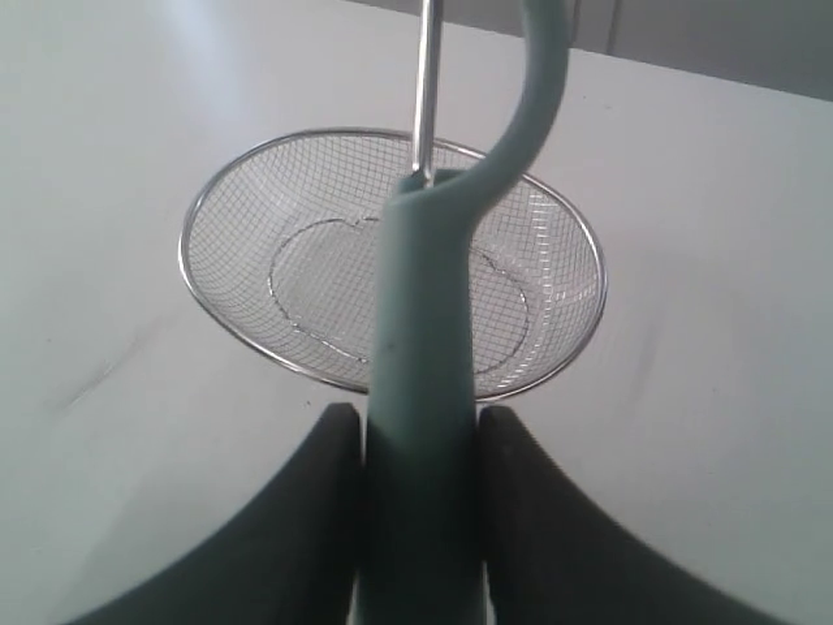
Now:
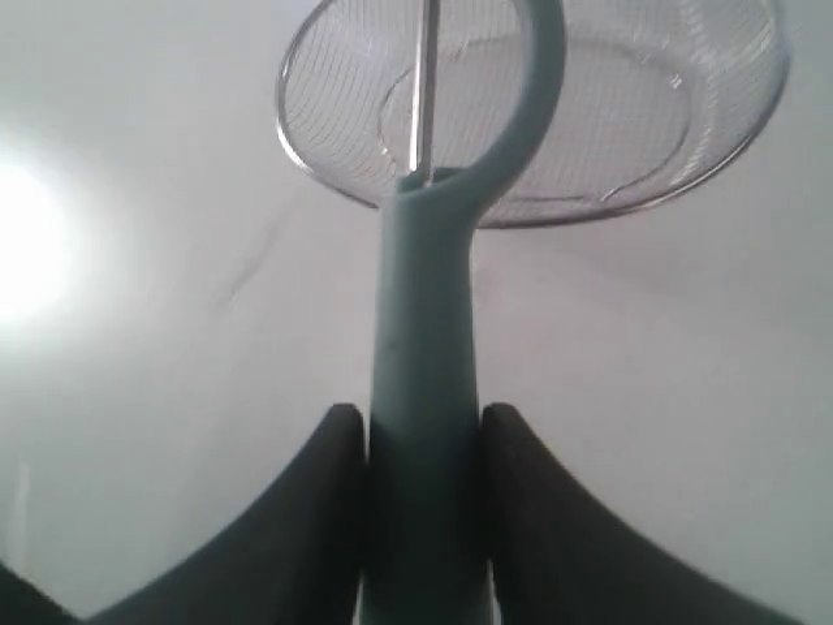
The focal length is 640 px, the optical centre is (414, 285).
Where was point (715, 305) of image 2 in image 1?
hidden
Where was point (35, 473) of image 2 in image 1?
out of view
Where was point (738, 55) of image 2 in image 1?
[569, 292]
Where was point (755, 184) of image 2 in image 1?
[569, 393]
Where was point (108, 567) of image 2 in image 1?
out of view
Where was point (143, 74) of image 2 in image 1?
[46, 157]
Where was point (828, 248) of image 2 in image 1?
[614, 458]
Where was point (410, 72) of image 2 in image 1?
[310, 229]
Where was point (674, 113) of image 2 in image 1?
[518, 321]
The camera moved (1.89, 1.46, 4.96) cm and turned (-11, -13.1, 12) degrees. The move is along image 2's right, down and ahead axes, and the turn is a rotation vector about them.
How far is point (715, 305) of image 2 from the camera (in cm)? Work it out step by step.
Same point in image 1: hidden, so can't triangulate
Estimated depth ~ 34.8 cm
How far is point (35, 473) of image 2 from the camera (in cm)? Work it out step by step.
Same point in image 1: out of view, so can't triangulate
Estimated depth ~ 48.9 cm
